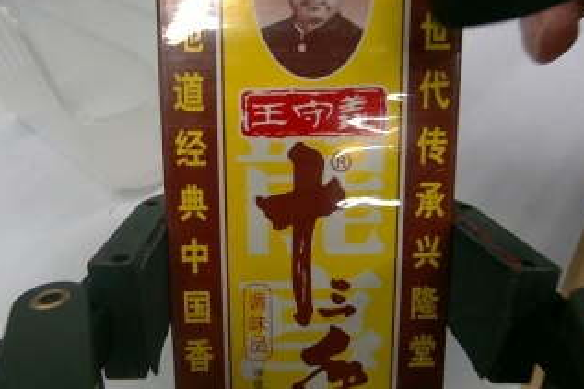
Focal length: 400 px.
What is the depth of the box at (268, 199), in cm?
8.3
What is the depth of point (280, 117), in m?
0.080
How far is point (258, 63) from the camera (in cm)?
7.9
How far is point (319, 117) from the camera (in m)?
0.080
